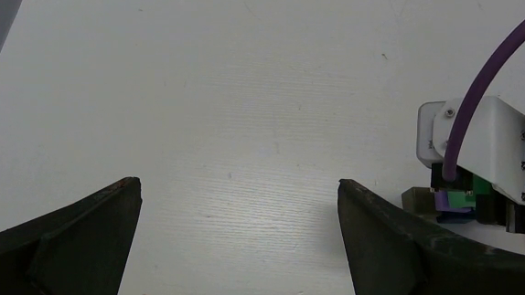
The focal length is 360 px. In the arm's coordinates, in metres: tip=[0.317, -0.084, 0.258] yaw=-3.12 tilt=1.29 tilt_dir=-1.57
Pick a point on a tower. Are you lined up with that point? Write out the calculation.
Tower: at (458, 200)
Where the gripper would land, going straight down: (233, 255)
Error right in the image ≈ 0.213 m
Error up in the image ≈ 0.044 m
Image right, in the arm's axes = (cos(yaw), sin(yaw)) = (cos(-3.12), sin(-3.12)) = (-1.000, -0.022)
Image up, in the arm's axes = (-sin(yaw), cos(yaw)) = (0.022, -1.000)
Move = error right · image right + error up · image up = 0.213 · (-1.000, -0.022) + 0.044 · (0.022, -1.000) = (-0.212, -0.049) m
Target = tip + move = (0.317, -0.084) + (-0.212, -0.049) = (0.105, -0.133) m
Distance to move = √((-0.212)² + (-0.049)²) = 0.218 m
Lined up (within 0.02 m)? 0.218 ≥ 0.02, so no
